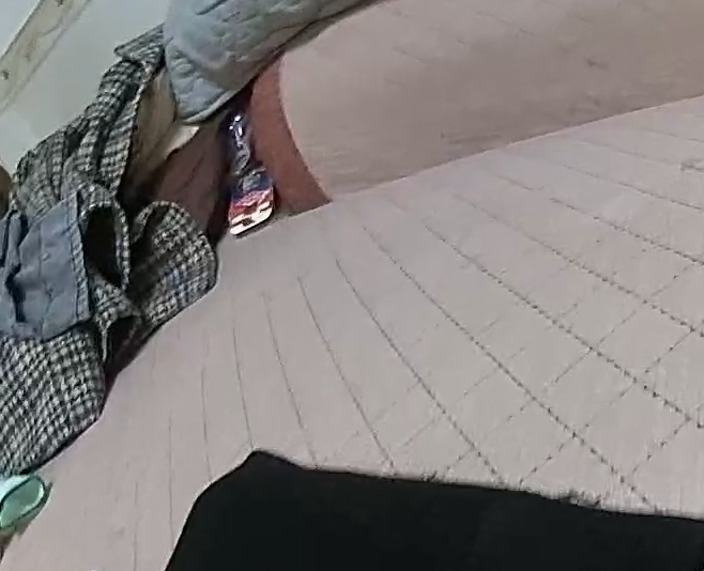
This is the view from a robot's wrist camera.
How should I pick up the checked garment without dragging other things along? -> Grip a loose fold and lift slowly.
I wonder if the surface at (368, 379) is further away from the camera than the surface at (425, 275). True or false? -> false
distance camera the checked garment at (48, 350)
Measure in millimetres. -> 639
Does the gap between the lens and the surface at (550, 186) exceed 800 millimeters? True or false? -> false
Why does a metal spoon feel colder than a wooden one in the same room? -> Metal conducts heat away from your hand faster.
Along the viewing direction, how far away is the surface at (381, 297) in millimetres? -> 437
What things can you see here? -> I can see a checked garment, a grey quilted item, a shiny colourful packet-like object, a pale stitched cover, part of something green and a dark shape in front.
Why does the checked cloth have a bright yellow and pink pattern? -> It doesn't; its checks are dark and pale.
